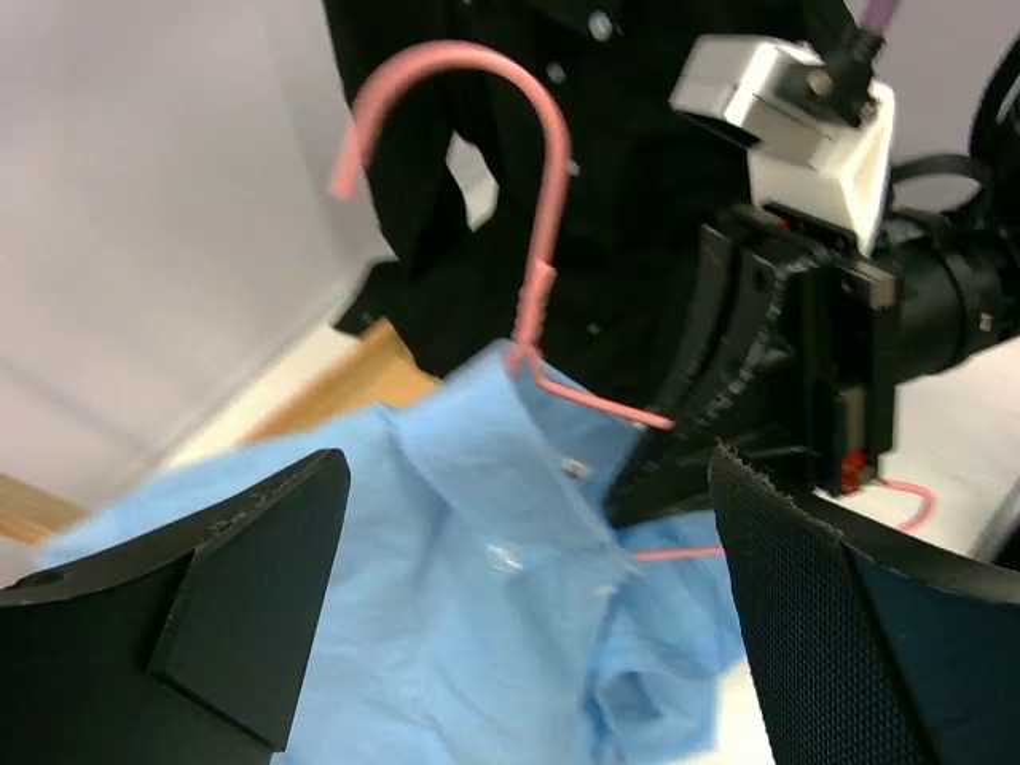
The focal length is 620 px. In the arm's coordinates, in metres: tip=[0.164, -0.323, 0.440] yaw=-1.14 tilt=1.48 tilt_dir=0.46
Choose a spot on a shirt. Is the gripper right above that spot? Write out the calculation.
Shirt: pixel (654, 174)
Spot straight below the gripper: (650, 697)
Offset right in the image ≈ 0.055 m
Offset up in the image ≈ 0.364 m
Image right, in the arm's axes = (cos(yaw), sin(yaw)) = (cos(-1.14), sin(-1.14)) = (0.418, -0.909)
Image up, in the arm's axes = (-sin(yaw), cos(yaw)) = (0.909, 0.418)
Move = offset right × image right + offset up × image up = 0.055 × (0.418, -0.909) + 0.364 × (0.909, 0.418) = (0.354, 0.102) m
Target = tip + move = (0.164, -0.323) + (0.354, 0.102) = (0.518, -0.221) m
Distance to move = √(0.354² + 0.102²) = 0.368 m
Lined up (within 0.02 m)? 0.368 ≥ 0.02, so no
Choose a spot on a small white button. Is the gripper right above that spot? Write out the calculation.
Small white button: pixel (600, 27)
Spot straight below the gripper: (650, 697)
Offset right in the image ≈ 0.030 m (as if seen from straight overhead; perspective puts the point's pixel left of the landing spot)
Offset up in the image ≈ 0.303 m
Image right, in the arm's axes = (cos(yaw), sin(yaw)) = (cos(-1.14), sin(-1.14)) = (0.418, -0.909)
Image up, in the arm's axes = (-sin(yaw), cos(yaw)) = (0.909, 0.418)
Move = offset right × image right + offset up × image up = 0.030 × (0.418, -0.909) + 0.303 × (0.909, 0.418) = (0.288, 0.099) m
Target = tip + move = (0.164, -0.323) + (0.288, 0.099) = (0.452, -0.224) m
Distance to move = √(0.288² + 0.099²) = 0.305 m
Lined up (within 0.02 m)? 0.305 ≥ 0.02, so no
